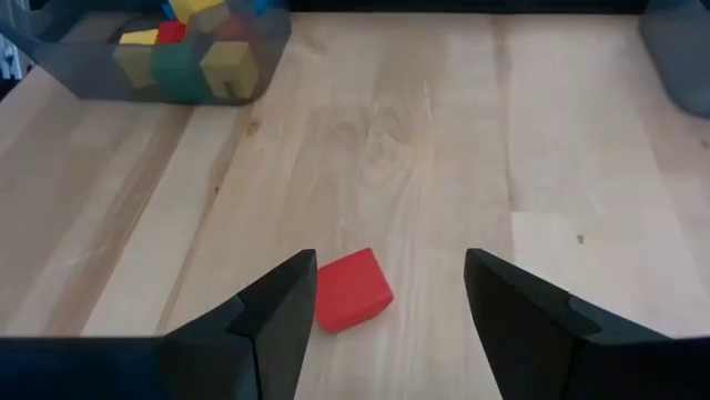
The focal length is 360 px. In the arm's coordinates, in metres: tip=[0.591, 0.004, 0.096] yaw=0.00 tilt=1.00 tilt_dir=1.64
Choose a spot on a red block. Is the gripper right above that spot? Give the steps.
Red block: pixel (353, 293)
Going straight down, the gripper lands at: (395, 344)
Gap right in the image ≈ -0.020 m
Gap up in the image ≈ 0.019 m
Image right, in the arm's axes = (cos(yaw), sin(yaw)) = (cos(0.00), sin(0.00)) = (1.000, 0.000)
Image up, in the arm's axes = (-sin(yaw), cos(yaw)) = (0.000, 1.000)
Move = gap right · image right + gap up · image up = -0.020 · (1.000, 0.000) + 0.019 · (0.000, 1.000) = (-0.020, 0.019) m
Target = tip + move = (0.591, 0.004) + (-0.020, 0.019) = (0.571, 0.023) m
Length of the move = √((-0.020)² + 0.019²) = 0.028 m
Lined up (within 0.02 m)? 0.028 ≥ 0.02, so no
